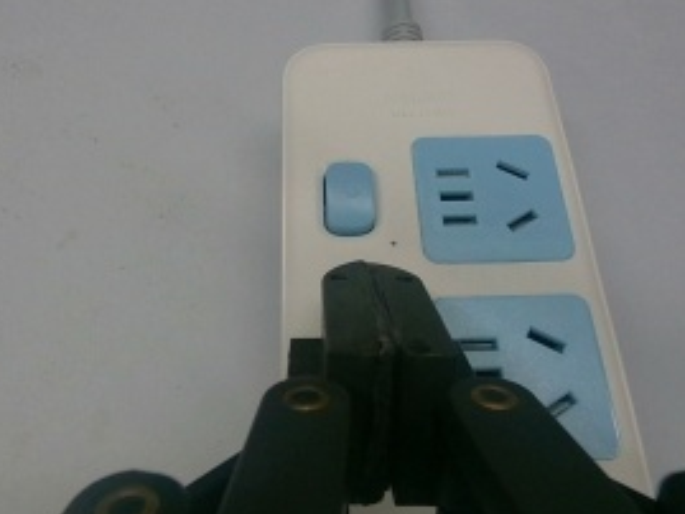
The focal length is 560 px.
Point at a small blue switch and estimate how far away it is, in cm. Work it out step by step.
Location: (350, 207)
Opposite edges: (324, 199), (375, 199)
Size in the image = 375 - 324 = 51 px
Real size ≈ 1.2 cm
Depth = focal length * real size / size in the image = 560 * 1.2 / 51 = 13.2 cm
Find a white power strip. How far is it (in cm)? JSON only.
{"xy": [431, 184], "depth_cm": 13.0}
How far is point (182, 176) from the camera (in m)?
0.166
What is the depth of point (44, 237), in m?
0.158
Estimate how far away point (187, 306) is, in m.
0.149
